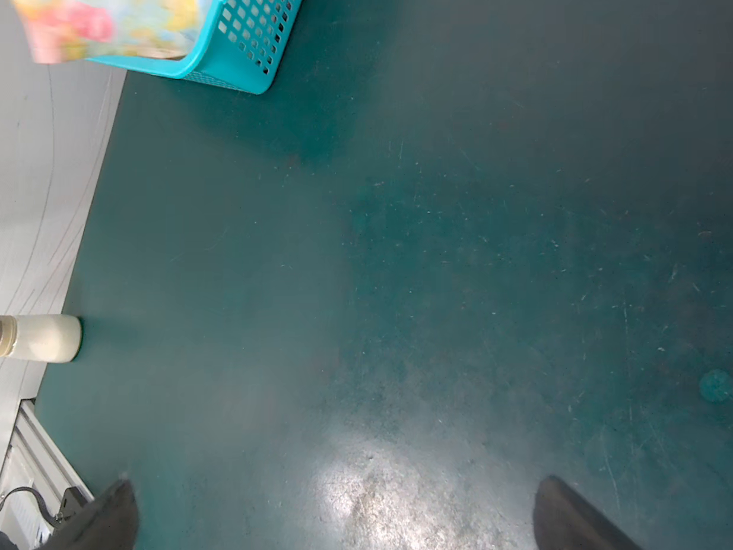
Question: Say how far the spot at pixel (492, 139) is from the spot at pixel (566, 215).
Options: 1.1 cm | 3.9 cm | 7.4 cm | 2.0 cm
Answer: 7.4 cm

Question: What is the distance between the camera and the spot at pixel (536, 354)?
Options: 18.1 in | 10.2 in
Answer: 10.2 in

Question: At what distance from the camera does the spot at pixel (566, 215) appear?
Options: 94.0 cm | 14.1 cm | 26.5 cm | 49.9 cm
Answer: 26.5 cm

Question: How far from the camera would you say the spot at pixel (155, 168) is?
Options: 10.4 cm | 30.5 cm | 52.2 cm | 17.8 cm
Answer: 52.2 cm

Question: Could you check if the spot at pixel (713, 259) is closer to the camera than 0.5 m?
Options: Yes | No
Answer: Yes

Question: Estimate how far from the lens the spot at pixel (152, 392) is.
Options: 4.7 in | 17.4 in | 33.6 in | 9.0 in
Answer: 17.4 in

